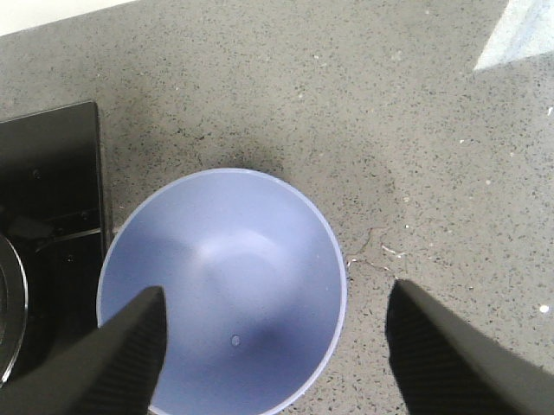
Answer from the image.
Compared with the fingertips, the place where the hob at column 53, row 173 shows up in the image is higher.
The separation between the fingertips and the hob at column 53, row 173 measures 322 millimetres.
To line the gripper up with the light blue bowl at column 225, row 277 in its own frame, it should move 39 millimetres to the left and 95 millimetres down.
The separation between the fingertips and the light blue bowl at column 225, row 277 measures 205 millimetres.
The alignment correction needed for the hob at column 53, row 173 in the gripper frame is 192 millimetres to the left and 38 millimetres down.
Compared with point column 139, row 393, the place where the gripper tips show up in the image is higher.
